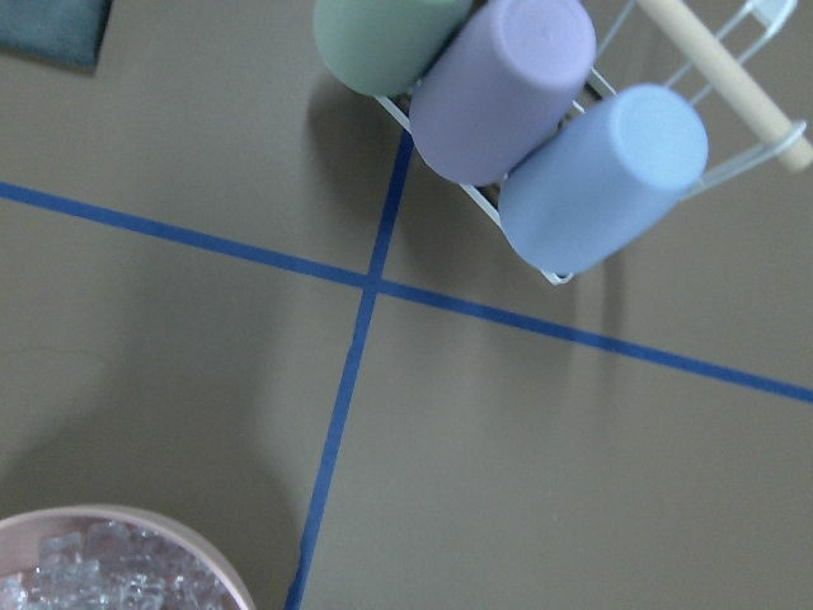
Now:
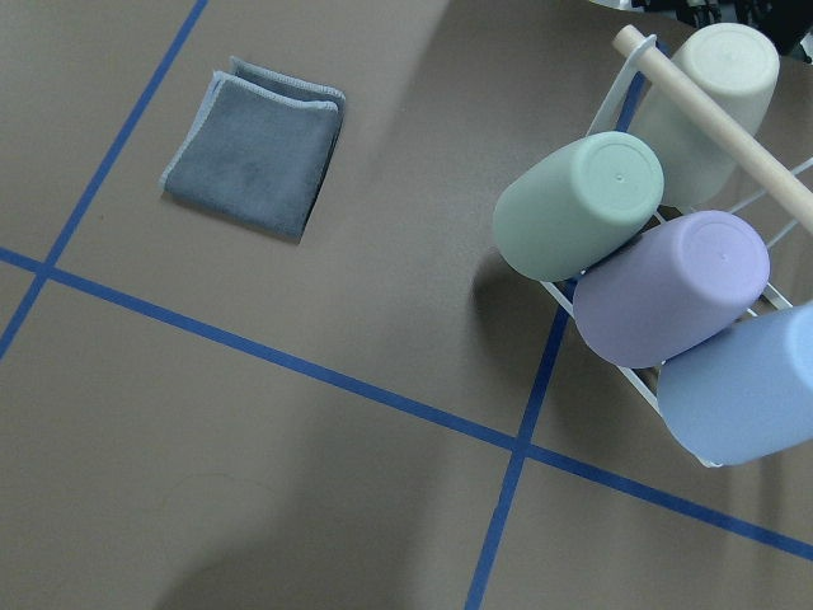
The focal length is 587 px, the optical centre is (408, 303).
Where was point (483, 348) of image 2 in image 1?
[324, 183]
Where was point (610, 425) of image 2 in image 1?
[460, 252]
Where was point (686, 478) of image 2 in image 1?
[535, 297]
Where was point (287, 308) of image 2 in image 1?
[91, 153]
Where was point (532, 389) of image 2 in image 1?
[380, 223]
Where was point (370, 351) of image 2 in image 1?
[197, 195]
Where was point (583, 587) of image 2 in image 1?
[440, 411]
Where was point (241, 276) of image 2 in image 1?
[28, 118]
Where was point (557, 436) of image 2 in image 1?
[408, 269]
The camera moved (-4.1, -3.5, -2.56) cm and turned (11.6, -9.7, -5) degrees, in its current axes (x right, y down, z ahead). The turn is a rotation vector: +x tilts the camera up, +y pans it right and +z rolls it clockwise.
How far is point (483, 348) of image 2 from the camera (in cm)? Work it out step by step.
In image 1: (324, 183)
Lens distortion: small
Without the rotation = (324, 183) rotated by (-11.6, 9.7, 5) degrees = (430, 302)
Disparity in x = 430 - 483 = -53 px
Pixels from centre = 430 - 408 = 22 px
Depth = (focal length * move right - pixels from centre * move ahead) / disparity = (587 * (-4.1) - 22 * (-2.56)) / (-53) = (-2406.7 - (-56.32)) / (-53) = -2350.38 / (-53) = 44.3 cm
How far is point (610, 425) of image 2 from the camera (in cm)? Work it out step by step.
In image 1: (460, 252)
Lens distortion: small
Without the rotation = (460, 252) rotated by (-11.6, 9.7, 5) degrees = (562, 381)
Disparity in x = 562 - 610 = -48 px
Pixels from centre = 562 - 408 = 154 px
Depth = (focal length * move right - pixels from centre * move ahead) / disparity = (587 * (-4.1) - 154 * (-2.56)) / (-48) = (-2406.7 - (-394.24)) / (-48) = -2012.46 / (-48) = 41.9 cm
